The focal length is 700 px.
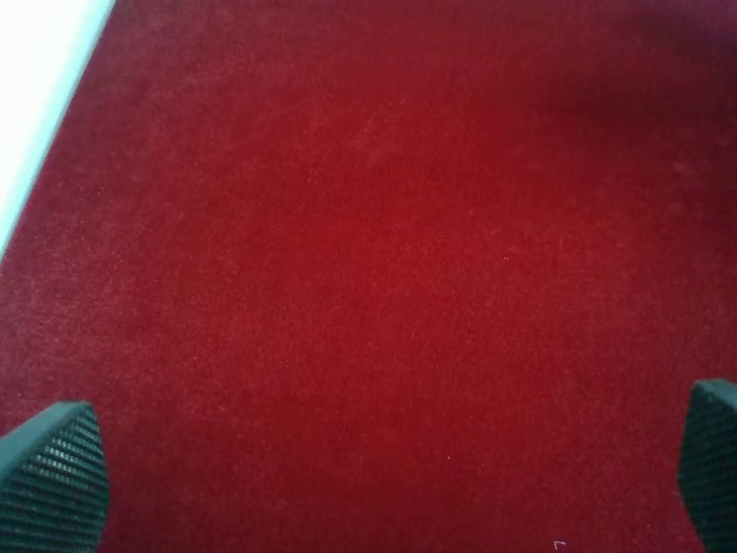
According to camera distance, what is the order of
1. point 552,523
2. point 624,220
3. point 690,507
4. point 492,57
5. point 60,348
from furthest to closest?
point 492,57
point 624,220
point 60,348
point 552,523
point 690,507

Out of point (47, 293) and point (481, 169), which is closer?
point (47, 293)

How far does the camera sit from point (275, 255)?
0.433 meters

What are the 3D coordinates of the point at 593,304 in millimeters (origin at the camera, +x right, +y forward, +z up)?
(130, 414, -16)

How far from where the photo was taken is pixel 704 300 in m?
0.417

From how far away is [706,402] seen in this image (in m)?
0.116

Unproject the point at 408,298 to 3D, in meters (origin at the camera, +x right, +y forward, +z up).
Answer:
(0.021, 0.415, -0.013)

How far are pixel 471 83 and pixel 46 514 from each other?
18.64 inches

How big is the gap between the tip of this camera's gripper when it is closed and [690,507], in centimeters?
5.2

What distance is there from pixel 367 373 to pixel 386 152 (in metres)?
0.167

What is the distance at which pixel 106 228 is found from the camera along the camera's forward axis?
444 millimetres

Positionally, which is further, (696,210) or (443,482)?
(696,210)

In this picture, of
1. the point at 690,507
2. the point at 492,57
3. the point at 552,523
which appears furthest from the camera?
the point at 492,57

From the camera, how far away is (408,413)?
0.376 m

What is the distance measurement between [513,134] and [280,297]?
20.3 cm

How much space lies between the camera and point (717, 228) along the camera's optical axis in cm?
44.6

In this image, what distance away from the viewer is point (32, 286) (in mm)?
421

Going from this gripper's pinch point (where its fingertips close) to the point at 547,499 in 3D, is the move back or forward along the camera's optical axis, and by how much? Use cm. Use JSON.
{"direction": "forward", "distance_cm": 23.1}

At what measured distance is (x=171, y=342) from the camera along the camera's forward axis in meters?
0.399

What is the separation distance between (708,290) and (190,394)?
30.5 cm

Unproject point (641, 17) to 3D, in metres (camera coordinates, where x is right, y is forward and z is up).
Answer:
(0.214, 0.562, 0.206)

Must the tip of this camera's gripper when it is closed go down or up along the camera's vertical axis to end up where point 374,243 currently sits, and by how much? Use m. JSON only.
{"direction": "up", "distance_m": 0.049}

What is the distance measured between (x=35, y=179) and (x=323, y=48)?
0.744 ft

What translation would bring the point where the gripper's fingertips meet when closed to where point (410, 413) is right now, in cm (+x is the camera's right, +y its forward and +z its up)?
(1.7, 25.6, -4.4)

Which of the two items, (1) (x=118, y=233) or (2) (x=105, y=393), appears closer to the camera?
(2) (x=105, y=393)

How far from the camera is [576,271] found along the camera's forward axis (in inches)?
16.81

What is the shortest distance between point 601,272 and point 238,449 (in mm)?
236
